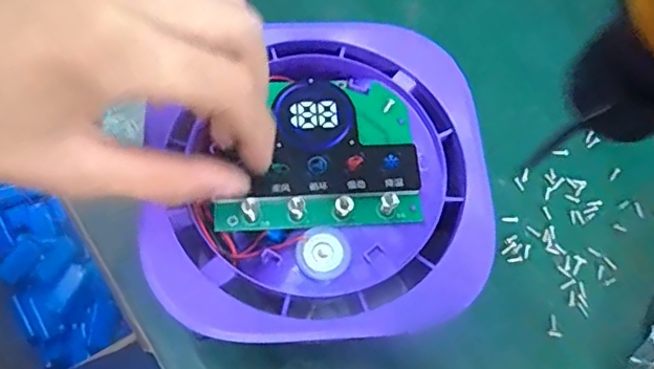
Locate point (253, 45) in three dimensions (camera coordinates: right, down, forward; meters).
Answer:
(-0.025, -0.047, 0.201)

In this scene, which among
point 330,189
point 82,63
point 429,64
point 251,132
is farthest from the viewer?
point 429,64

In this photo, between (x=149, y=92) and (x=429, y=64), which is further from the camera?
(x=429, y=64)

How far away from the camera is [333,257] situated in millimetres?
231

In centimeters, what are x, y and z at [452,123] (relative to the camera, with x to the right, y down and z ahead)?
(5.5, -2.7, 26.1)

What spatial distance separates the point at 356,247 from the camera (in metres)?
0.23

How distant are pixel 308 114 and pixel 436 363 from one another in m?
0.15

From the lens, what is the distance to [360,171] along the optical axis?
0.24 metres

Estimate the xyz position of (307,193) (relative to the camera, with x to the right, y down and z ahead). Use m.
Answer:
(-0.008, 0.004, 0.237)

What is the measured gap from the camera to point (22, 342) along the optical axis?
0.81m

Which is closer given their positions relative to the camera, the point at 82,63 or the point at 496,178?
the point at 82,63

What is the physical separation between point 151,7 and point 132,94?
0.03 meters

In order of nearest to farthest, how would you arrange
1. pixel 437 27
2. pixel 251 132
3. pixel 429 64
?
pixel 251 132, pixel 429 64, pixel 437 27

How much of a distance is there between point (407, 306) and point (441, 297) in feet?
0.04

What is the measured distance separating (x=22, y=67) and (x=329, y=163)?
0.12m

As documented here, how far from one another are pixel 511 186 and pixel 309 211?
0.16 m

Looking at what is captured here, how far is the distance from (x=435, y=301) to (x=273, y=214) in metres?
0.07

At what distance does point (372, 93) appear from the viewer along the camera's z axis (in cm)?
25.9

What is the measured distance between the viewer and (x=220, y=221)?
234mm

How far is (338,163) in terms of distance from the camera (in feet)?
0.80

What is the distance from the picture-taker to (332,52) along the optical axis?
0.27 meters

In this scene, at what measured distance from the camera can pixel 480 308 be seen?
32.6 centimetres

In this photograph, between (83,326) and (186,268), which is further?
(83,326)
